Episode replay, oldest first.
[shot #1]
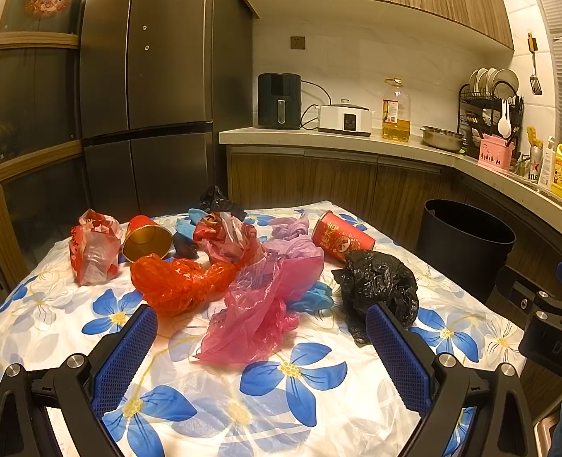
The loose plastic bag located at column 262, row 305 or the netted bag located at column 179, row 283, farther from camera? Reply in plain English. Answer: The netted bag is farther.
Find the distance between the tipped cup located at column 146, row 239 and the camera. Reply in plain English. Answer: 35.6 centimetres from the camera.
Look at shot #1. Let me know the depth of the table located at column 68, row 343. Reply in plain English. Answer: Depth: 18.0 centimetres.
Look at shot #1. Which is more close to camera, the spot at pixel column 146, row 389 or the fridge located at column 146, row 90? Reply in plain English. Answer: Closer: the spot at pixel column 146, row 389
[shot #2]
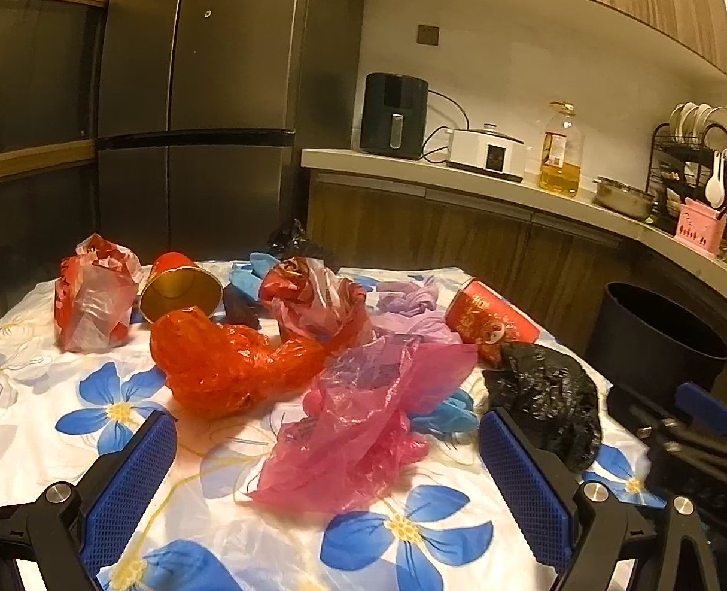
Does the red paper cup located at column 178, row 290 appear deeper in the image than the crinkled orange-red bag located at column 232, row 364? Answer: yep
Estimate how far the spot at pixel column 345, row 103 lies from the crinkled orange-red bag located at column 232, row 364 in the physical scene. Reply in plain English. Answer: Somewhere around 128.9 centimetres.
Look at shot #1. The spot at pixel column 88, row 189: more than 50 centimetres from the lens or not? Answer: yep
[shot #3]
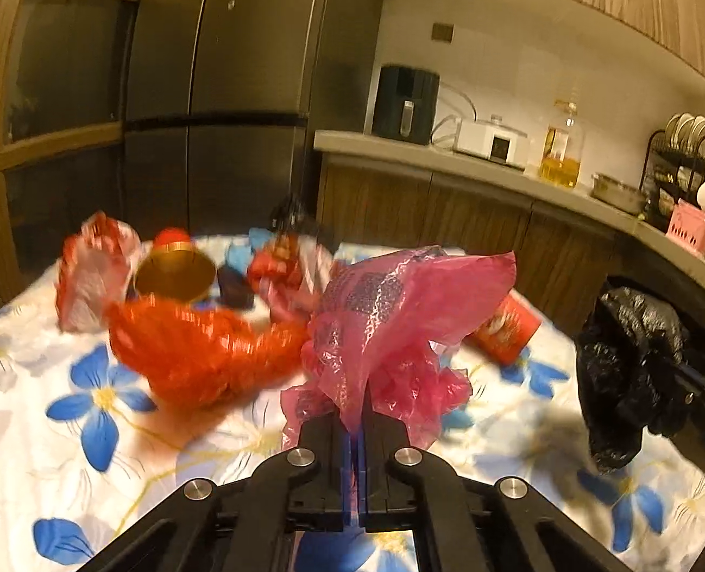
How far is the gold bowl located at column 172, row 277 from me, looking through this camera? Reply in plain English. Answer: The camera is 29.2 centimetres from the gold bowl located at column 172, row 277.
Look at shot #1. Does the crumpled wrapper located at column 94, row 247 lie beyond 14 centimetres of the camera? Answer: yep
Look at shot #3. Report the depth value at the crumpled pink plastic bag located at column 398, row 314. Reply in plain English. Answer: 10.9 centimetres or so.
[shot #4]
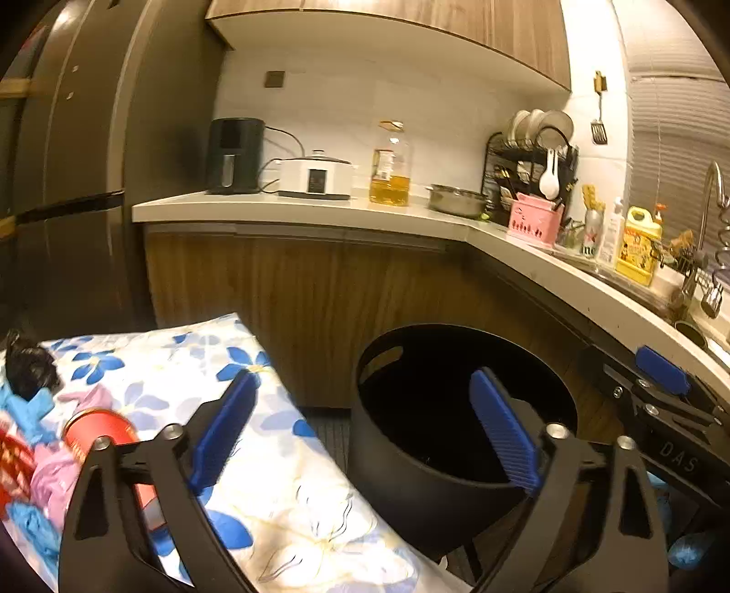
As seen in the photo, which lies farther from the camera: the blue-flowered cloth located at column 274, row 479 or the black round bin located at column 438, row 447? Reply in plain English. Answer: The black round bin sits farther back.
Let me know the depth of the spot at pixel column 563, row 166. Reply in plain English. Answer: Approximately 82.6 centimetres.
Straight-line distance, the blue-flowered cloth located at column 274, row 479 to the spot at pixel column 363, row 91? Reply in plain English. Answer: About 135.6 centimetres.
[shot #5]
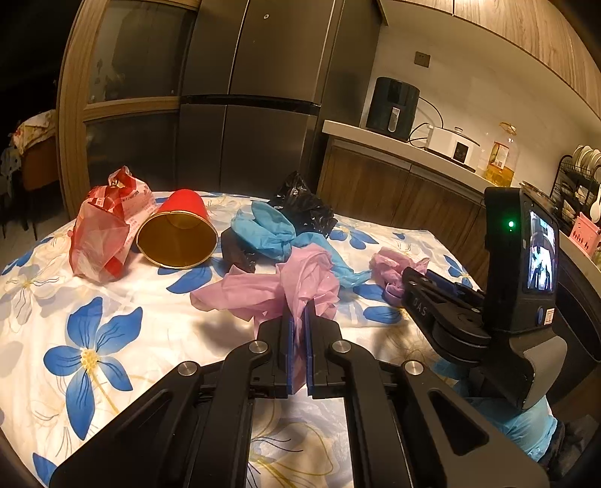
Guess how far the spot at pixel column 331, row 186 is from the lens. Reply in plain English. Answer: 86.4 centimetres.
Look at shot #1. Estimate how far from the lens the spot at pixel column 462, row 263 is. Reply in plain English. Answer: Its depth is about 36.6 centimetres.
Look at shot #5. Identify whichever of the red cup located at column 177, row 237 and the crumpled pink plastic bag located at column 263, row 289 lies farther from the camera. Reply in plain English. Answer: It's the red cup.
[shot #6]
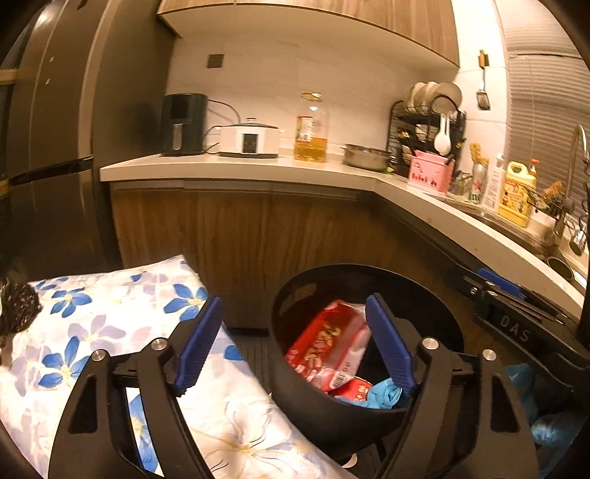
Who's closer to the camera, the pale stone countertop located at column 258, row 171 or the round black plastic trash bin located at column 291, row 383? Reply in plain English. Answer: The round black plastic trash bin is nearer the lens.
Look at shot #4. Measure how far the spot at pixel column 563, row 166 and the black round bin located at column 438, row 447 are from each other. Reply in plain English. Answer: ~111.1 centimetres
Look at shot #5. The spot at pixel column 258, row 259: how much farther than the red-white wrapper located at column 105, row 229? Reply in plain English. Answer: By about 10.3 centimetres.
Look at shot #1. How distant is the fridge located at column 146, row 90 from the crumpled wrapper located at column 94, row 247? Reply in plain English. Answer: About 80.9 centimetres apart.
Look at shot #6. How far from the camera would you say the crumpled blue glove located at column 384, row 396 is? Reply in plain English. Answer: It's roughly 27.0 centimetres from the lens.
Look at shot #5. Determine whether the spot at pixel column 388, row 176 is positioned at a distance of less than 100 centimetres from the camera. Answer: yep
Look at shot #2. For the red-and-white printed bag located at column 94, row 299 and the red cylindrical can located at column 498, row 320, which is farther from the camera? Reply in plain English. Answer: The red cylindrical can, it's more distant.
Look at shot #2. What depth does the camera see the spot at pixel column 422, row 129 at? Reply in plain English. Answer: The camera is 120.5 centimetres from the spot at pixel column 422, row 129.
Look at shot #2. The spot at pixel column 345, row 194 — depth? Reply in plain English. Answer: Approximately 97.6 centimetres.
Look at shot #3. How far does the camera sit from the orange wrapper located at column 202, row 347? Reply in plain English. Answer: Depth: 16.2 centimetres.
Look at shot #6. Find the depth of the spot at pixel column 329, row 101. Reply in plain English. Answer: Approximately 108.2 centimetres.
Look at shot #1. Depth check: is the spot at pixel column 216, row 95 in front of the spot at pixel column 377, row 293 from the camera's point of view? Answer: nope
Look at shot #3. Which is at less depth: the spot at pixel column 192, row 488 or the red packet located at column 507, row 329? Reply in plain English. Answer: I'd say the spot at pixel column 192, row 488.
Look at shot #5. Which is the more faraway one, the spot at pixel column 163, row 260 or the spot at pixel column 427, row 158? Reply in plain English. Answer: The spot at pixel column 427, row 158, by depth.
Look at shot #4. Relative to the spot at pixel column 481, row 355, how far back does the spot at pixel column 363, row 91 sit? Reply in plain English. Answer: My estimate is 68.2 centimetres.
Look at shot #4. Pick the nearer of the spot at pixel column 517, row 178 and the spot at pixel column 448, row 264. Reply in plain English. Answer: Should be the spot at pixel column 448, row 264.
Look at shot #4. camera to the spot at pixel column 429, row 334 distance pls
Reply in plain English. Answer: About 33.2 centimetres from the camera.
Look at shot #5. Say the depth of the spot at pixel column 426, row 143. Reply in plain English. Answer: Estimated at 88.5 centimetres.
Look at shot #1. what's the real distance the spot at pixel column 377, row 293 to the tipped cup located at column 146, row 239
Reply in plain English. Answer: It's about 33.0 centimetres.
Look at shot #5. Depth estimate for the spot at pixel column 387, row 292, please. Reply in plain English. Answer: Roughly 22.7 centimetres from the viewpoint.
